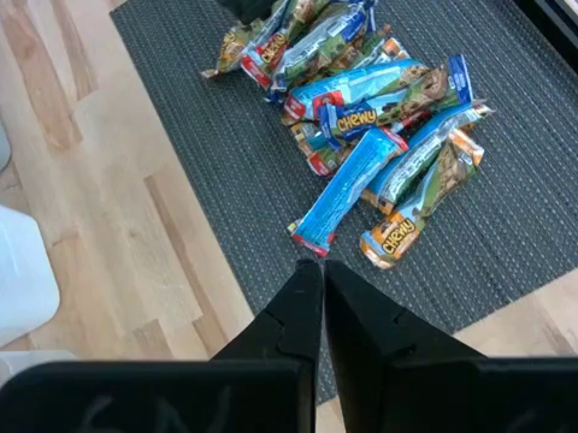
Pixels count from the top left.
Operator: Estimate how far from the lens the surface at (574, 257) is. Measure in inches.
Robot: 12 in
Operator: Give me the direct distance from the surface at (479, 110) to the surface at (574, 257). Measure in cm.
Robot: 14 cm
